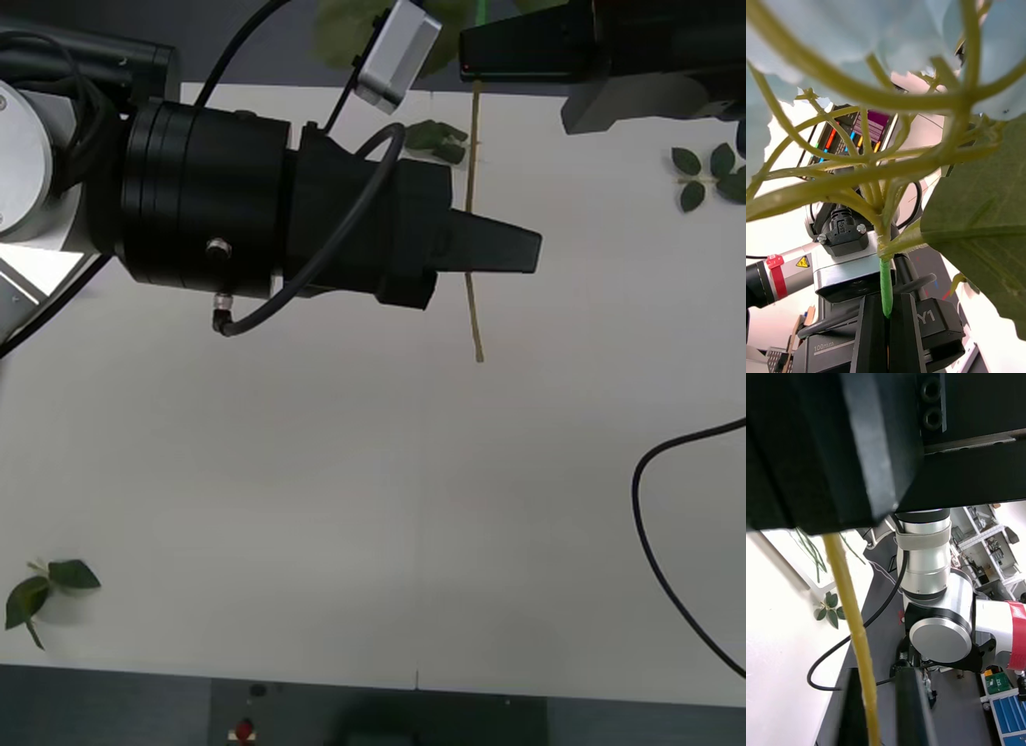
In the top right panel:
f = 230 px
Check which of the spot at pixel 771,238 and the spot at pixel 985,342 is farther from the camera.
The spot at pixel 771,238 lies farther out.
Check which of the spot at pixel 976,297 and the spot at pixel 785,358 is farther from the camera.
The spot at pixel 785,358 lies farther out.
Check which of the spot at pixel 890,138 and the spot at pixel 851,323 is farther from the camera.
The spot at pixel 890,138 lies farther out.
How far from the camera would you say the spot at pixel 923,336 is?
Its depth is about 14.2 cm.
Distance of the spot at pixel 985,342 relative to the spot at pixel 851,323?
52.2 cm
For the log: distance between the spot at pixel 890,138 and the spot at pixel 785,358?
326.2 cm
